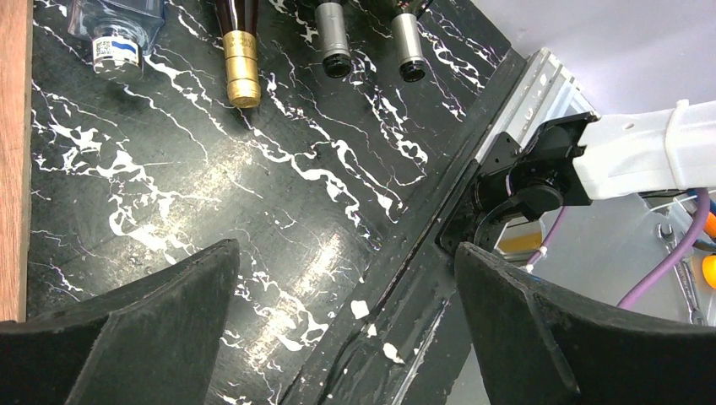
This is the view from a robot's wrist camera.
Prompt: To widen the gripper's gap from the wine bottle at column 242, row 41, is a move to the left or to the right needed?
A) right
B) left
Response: A)

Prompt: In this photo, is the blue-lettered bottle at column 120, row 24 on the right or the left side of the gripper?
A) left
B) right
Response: A)

